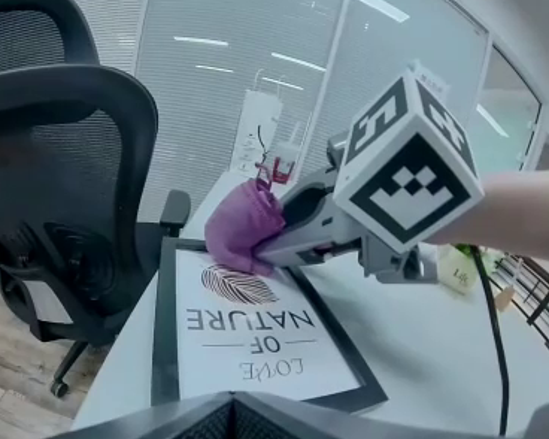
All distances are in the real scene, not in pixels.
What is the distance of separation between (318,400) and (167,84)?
5.197 feet

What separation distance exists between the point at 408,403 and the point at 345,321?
96mm

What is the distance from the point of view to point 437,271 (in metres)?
0.199

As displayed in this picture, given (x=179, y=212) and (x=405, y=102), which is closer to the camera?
(x=405, y=102)

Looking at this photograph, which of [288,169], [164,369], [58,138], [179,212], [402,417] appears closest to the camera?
[164,369]

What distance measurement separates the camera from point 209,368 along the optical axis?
109 mm

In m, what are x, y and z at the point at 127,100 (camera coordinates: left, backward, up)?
(0.140, -0.197, 0.129)

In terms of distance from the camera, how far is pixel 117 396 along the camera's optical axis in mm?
76

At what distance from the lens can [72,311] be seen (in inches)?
14.32

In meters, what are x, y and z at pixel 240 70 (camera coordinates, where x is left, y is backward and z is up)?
(0.160, -1.256, 0.870)

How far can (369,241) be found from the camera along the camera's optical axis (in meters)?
0.160

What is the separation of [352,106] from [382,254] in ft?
4.849

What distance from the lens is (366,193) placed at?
130mm

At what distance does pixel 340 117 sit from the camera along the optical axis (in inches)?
55.12

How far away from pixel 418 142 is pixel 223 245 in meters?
0.174

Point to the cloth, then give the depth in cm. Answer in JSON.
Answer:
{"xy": [240, 224], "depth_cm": 21.1}

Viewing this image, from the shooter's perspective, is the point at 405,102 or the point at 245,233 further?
the point at 245,233

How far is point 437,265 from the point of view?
204 mm
